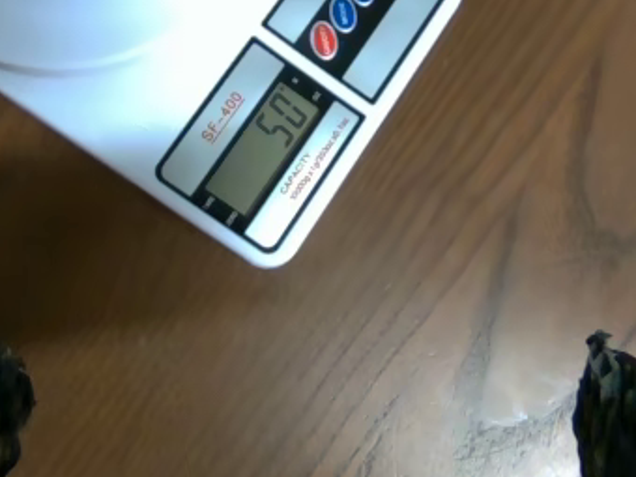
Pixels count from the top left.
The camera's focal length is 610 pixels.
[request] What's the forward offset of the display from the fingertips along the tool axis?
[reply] 5.8 in.
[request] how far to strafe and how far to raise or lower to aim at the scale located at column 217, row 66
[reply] Left 1.4 in and up 0.2 in.
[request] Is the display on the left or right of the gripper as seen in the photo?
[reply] Left.
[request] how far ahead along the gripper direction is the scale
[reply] 6.3 in.
